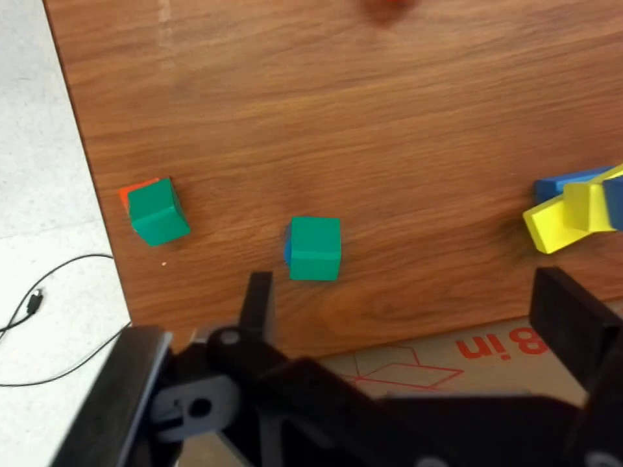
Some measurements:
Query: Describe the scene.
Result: A camera looks down past dark gripper parts at a brown wood-grain surface with small colored blocks on it. Green blocks sit on the left and in the middle, with red and blue partly visible beneath them, and yellow and blue blocks are grouped at the right edge. A cardboard piece with red print lies along the bottom, and a thin black cable runs over the pale floor at the left.
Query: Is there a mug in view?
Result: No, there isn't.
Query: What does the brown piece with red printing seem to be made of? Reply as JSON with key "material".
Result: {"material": "cardboard"}
Query: Guess how far point (x=162, y=259) is from the lens. Give it in millimeters. Just the number.
Result: 344
Query: From where this photo was taken, how far away is the blue pillar at (x=287, y=246) (millimeters)? Just the number.
Result: 310
Query: Distance of point (x=202, y=83) from the lens (millimeters)? Just the number.
Result: 325
Query: Which has more distance from the camera: point (x=415, y=61) or point (x=7, y=373)?
Result: point (x=7, y=373)
